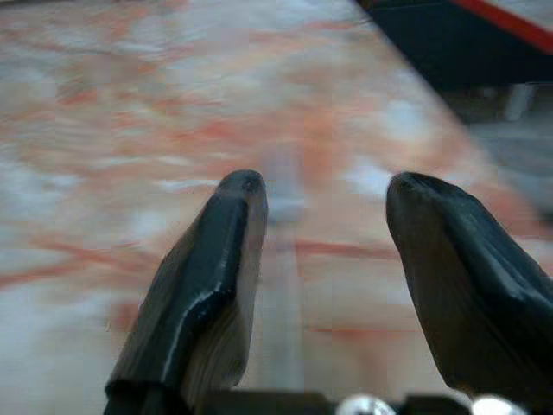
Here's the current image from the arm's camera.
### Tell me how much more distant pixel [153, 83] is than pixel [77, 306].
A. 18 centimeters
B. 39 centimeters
A.

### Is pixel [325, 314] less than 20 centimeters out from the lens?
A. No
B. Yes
B.

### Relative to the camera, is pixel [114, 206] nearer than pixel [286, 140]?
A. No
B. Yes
B.

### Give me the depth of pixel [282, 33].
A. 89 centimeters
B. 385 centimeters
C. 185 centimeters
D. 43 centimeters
D.

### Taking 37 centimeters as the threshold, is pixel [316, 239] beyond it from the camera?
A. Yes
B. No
B.

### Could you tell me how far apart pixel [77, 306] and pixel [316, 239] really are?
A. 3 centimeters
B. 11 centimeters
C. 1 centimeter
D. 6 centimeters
B.

